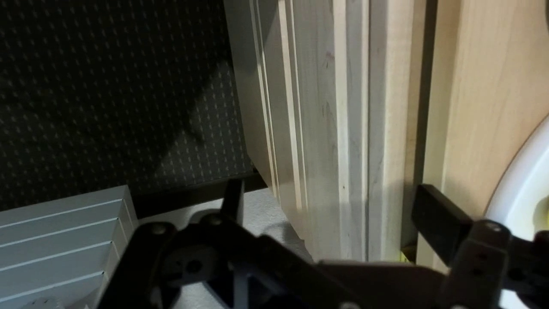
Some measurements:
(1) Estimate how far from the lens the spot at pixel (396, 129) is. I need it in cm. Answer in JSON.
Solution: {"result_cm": 22.0}
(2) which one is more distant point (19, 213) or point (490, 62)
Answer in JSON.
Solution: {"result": "point (19, 213)"}
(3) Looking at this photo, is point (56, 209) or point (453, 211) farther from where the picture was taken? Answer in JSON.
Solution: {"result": "point (56, 209)"}
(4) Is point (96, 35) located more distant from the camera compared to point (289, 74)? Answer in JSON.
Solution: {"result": true}
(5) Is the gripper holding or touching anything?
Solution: Nothing clearly held; pale wood lies between its fingers
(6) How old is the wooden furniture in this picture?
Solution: The photo can't show how old the wooden furniture is.
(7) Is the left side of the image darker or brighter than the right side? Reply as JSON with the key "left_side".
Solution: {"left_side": "darker"}
